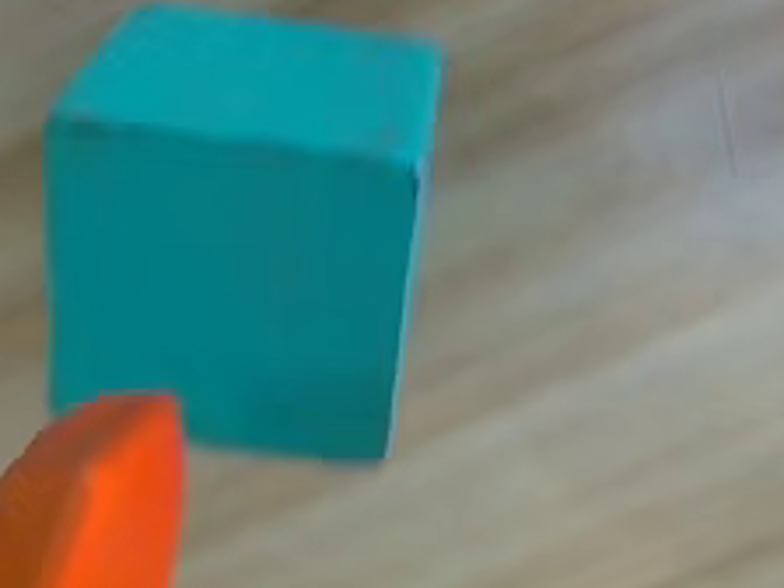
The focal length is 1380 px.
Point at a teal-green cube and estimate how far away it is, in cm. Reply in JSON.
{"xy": [236, 155], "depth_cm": 14.3}
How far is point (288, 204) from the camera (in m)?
0.15
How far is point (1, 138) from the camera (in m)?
0.19
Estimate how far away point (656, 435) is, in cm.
20.9
